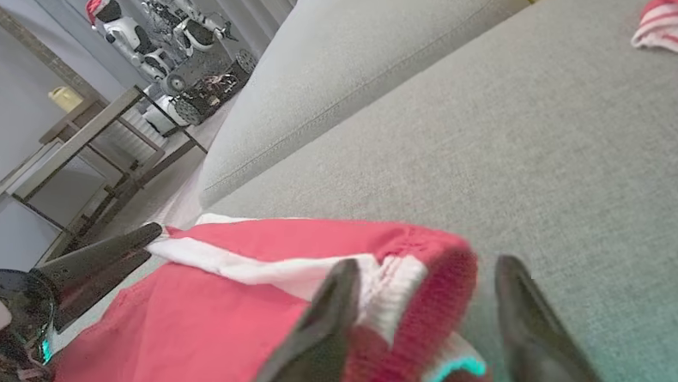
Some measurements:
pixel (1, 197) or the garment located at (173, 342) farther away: pixel (1, 197)
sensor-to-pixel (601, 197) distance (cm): 13.3
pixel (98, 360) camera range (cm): 25.9
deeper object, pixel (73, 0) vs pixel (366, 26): pixel (73, 0)
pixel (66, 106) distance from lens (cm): 307.1
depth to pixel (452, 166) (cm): 20.0
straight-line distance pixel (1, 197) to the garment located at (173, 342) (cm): 267.4
